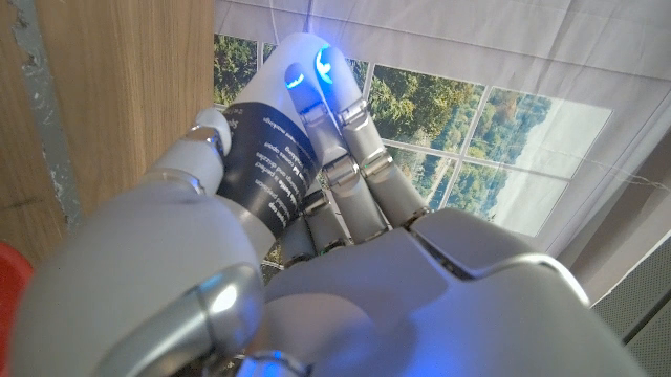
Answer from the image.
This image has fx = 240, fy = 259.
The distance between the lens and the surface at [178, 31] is 34 centimetres.
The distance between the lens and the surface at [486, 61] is 37 centimetres.
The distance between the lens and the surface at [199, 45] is 39 centimetres.
